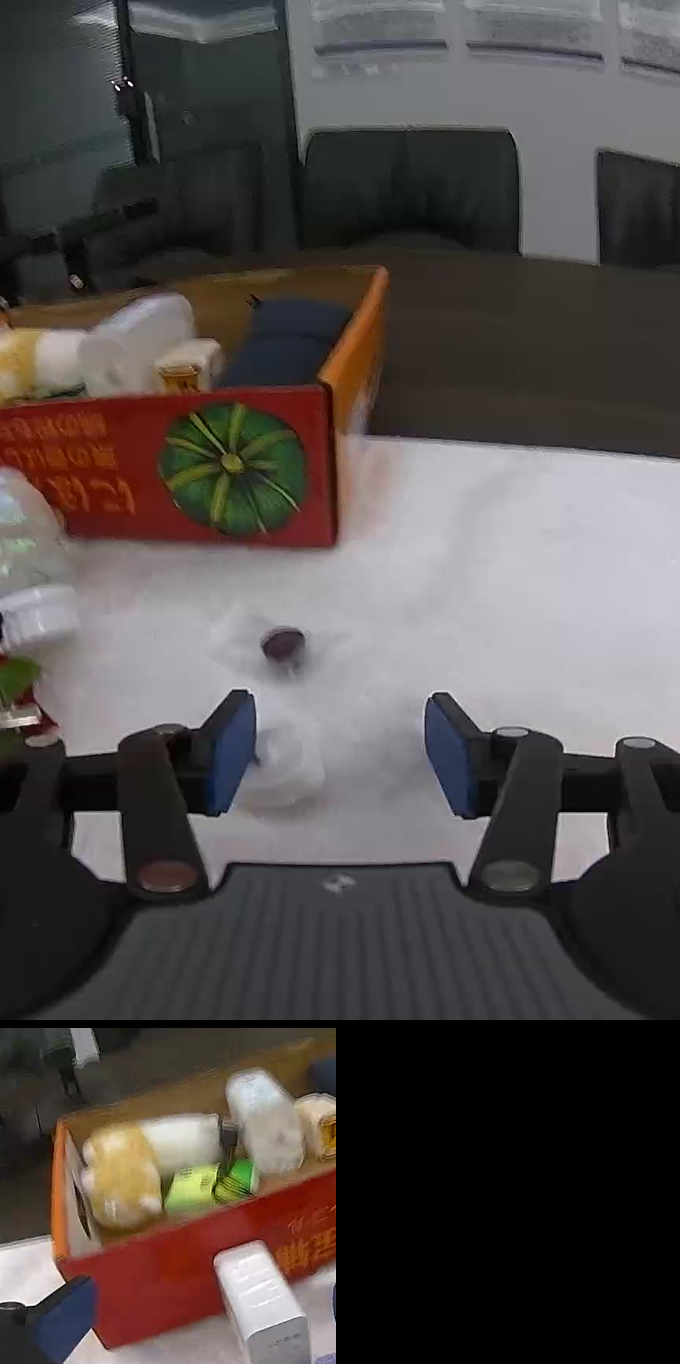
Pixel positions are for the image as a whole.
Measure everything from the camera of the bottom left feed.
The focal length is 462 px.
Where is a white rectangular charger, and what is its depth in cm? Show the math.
Location: (265, 1308)
Opposite edges: (236, 1333), (302, 1308)
Size in the image = sqrt((302 - 236)^2 + (1333 - 1308)^2) = 71 px
Actual size ≈ 3.0 cm
Depth = focal length * actual size / size in the image = 462 * 3.0 / 71 = 19.5 cm
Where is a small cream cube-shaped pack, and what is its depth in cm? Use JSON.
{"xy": [324, 1123], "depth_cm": 36.2}
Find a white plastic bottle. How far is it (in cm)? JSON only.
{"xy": [265, 1120], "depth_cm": 35.3}
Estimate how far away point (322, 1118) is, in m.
0.362
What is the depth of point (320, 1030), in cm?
68.5
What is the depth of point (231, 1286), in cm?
21.0
